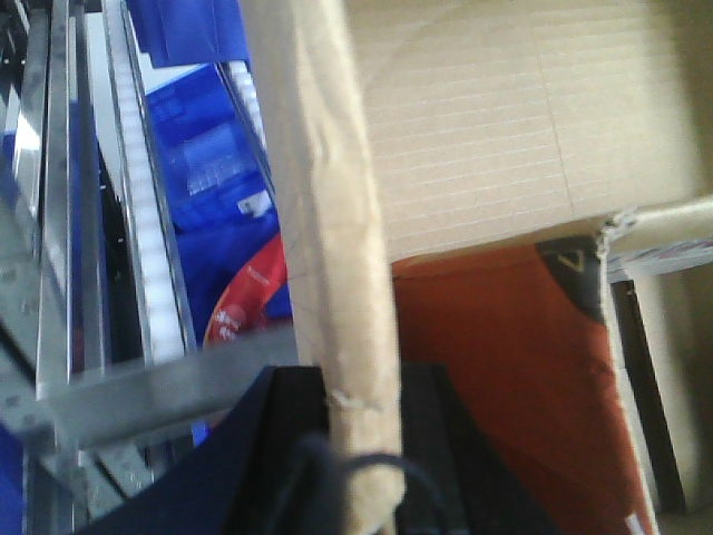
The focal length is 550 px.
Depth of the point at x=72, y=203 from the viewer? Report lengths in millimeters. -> 540mm
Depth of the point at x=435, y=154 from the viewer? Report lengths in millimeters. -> 271mm
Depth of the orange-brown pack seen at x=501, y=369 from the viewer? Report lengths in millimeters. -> 144mm
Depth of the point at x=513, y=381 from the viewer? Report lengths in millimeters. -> 142mm
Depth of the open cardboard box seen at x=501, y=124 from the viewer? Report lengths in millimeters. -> 282mm
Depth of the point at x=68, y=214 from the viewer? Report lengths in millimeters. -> 525mm
